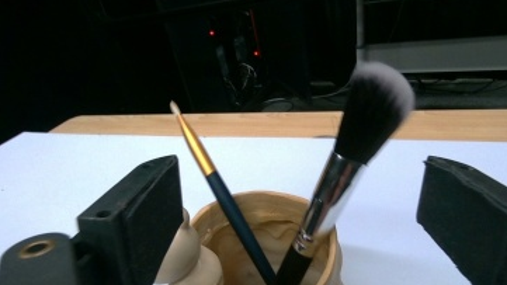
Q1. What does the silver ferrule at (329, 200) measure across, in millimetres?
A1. approx. 12 millimetres

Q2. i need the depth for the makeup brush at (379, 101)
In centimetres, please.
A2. approx. 10.8 centimetres

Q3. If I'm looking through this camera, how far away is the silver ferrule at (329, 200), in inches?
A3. approx. 4.8 inches

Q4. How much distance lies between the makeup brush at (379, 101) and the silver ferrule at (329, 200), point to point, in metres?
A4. approx. 0.042 metres

